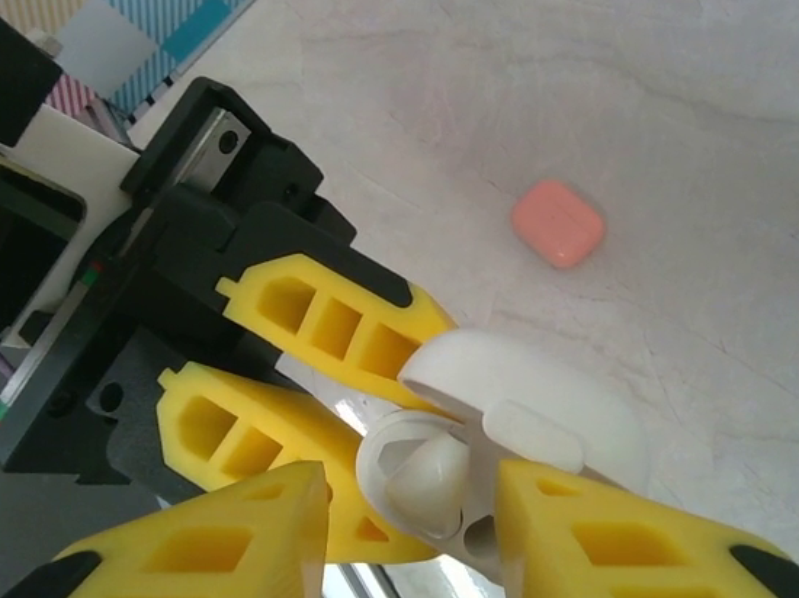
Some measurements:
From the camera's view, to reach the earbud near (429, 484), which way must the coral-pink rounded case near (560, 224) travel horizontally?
left
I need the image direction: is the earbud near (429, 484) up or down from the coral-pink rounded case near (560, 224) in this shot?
down
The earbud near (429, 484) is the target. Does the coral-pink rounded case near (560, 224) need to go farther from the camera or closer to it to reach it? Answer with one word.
closer
